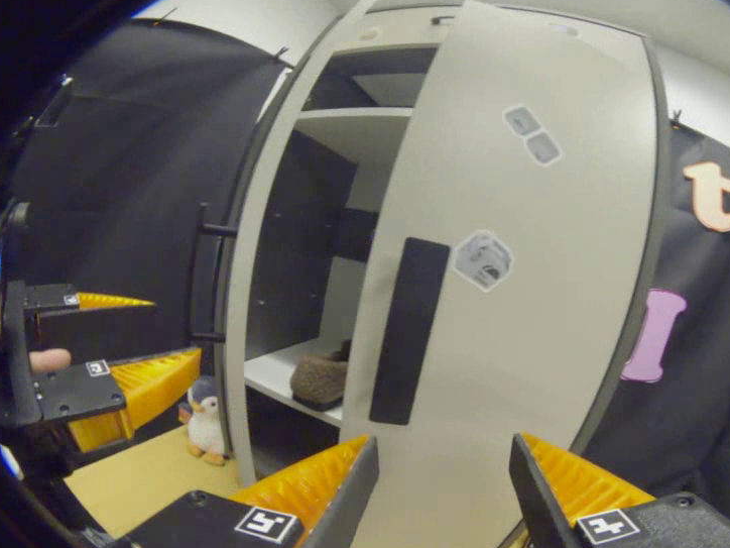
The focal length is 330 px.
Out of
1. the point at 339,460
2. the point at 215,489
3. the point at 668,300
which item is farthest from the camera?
the point at 668,300

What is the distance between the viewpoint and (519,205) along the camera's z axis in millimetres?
233

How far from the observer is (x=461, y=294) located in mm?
244

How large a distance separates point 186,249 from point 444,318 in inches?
33.93

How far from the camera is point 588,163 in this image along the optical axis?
22.0cm

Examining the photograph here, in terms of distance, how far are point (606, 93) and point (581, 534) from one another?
0.378 m

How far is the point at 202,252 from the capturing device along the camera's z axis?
821mm

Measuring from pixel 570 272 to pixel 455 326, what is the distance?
0.366ft

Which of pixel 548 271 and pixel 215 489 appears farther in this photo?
pixel 215 489

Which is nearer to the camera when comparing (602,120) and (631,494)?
(631,494)

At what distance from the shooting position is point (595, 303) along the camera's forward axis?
0.228 m

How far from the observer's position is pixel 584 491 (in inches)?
2.45

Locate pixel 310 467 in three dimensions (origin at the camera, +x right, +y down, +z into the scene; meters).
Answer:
(-0.027, 0.084, 0.106)

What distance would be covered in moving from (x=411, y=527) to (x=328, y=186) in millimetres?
670

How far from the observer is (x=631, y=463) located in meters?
0.560

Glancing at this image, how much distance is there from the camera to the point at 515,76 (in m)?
0.223

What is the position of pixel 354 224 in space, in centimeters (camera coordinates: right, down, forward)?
(-2.6, -12.3, 70.9)

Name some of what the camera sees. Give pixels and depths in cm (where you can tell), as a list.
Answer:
- grey shoe cabinet [357,116]: 42.2 cm
- toy penguin [204,419]: 57.0 cm
- yellow floor [125,469]
- brown shoe [322,378]: 40.7 cm
